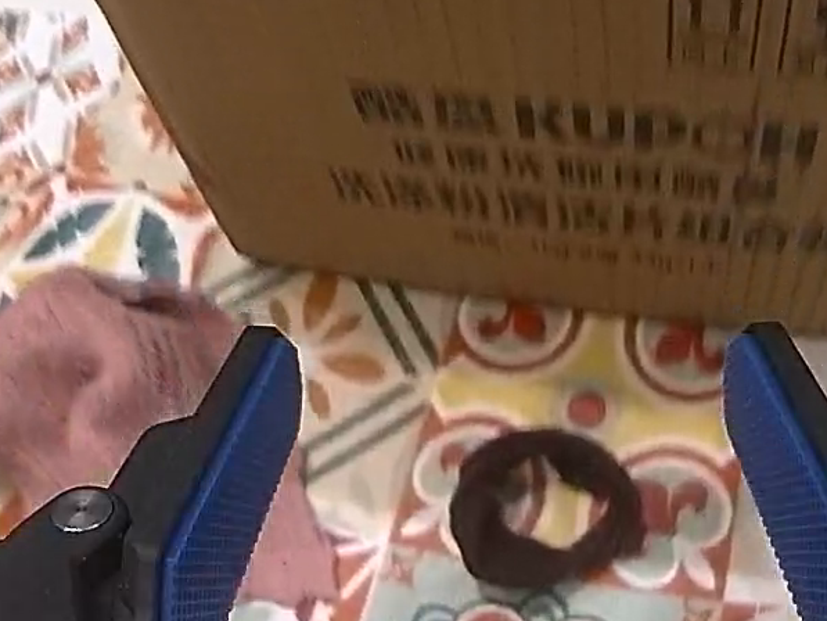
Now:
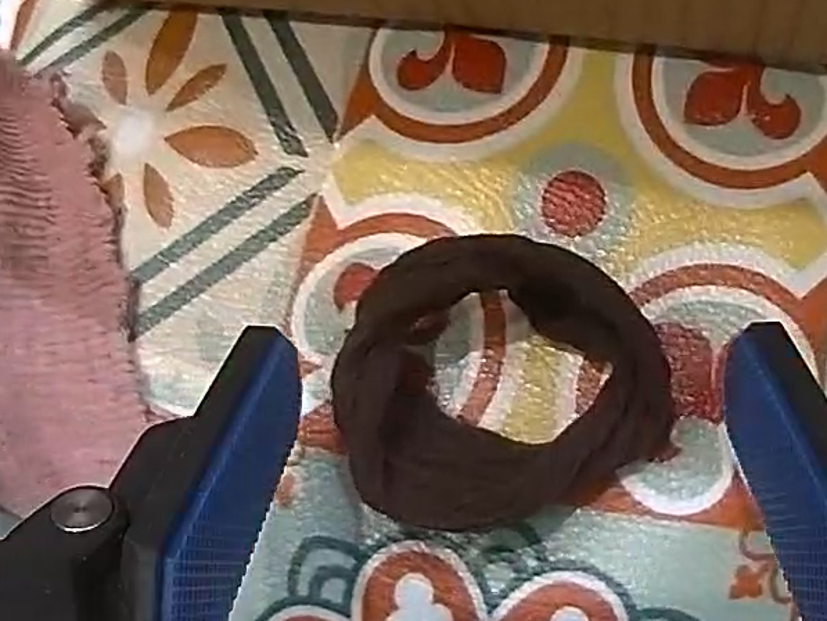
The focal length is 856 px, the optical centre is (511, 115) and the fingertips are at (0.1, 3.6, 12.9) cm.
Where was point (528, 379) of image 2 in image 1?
[559, 510]
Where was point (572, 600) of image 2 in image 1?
out of view
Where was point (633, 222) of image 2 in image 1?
[623, 421]
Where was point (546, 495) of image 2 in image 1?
[568, 576]
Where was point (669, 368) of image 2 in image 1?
[643, 504]
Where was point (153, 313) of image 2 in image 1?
[317, 471]
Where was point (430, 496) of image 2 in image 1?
[501, 578]
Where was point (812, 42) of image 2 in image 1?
[733, 312]
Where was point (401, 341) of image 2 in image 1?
[484, 489]
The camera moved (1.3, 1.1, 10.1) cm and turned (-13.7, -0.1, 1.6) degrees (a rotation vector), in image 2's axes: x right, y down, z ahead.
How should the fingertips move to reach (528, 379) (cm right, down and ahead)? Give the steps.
Match in image 1: (559, 510)
Lens distortion: too large to triangulate
Estimated depth ≈ 13.3 cm
Right of the camera = (x − centre x) × depth ÷ focal length = (528 − 511) × 13.3 ÷ 856 = 0.3 cm
Down from the camera = (y − centre y) × depth ÷ focal length = (379 − 115) × 13.3 ÷ 856 = 4.1 cm
Offset = (right, down, depth) − fingertips = (0.3, 4.1, 13.3) − (0.1, 3.6, 12.9) = (0.2, 0.5, 0.4) cm
Would closing now pinch that exact spot? yes
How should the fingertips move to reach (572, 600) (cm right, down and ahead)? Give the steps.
Match in image 1: out of view, so can't triangulate
Estimated depth ≈ 11.6 cm
Right of the camera ≈ 0.9 cm
Down from the camera ≈ 7.4 cm
Offset = (right, down, depth) − fingertips = (0.9, 7.4, 11.6) − (0.1, 3.6, 12.9) = (0.8, 3.8, -1.3) cm
Would closing now pinch that exact spot? no
